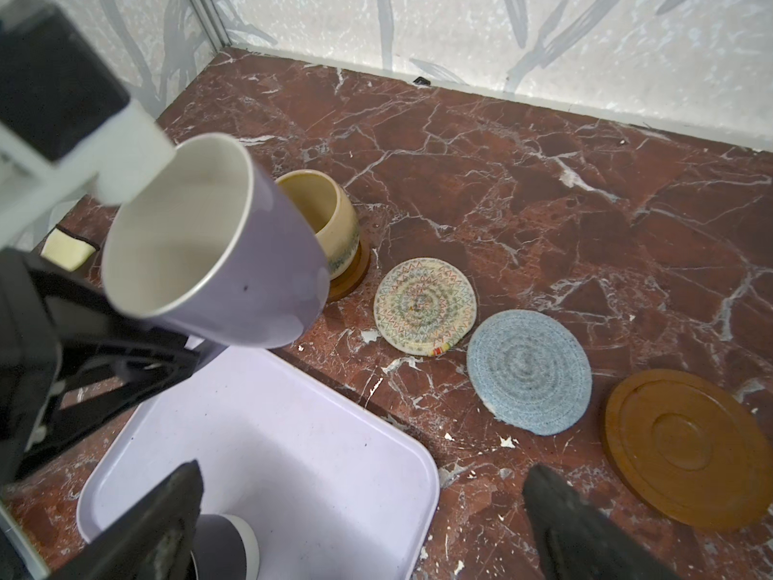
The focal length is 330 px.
Operator: Would cropping away the right half of this picture keep the brown wooden coaster at (687, 445) in view?
a: no b: yes
Robot: a
Operator: Would the grey-blue coaster at (526, 357) be right of centre in a horizontally flipped copy of this image?
a: no b: yes
Robot: a
Operator: If this photo were mirrored left to right, would the grey-blue coaster at (526, 357) end up on the right half?
a: yes b: no
Robot: b
Operator: Suppose a toy car drives from the brown wooden coaster at (687, 445) straight to the photo's right side. Does it have to cross the middle of the photo?
a: yes b: no
Robot: b
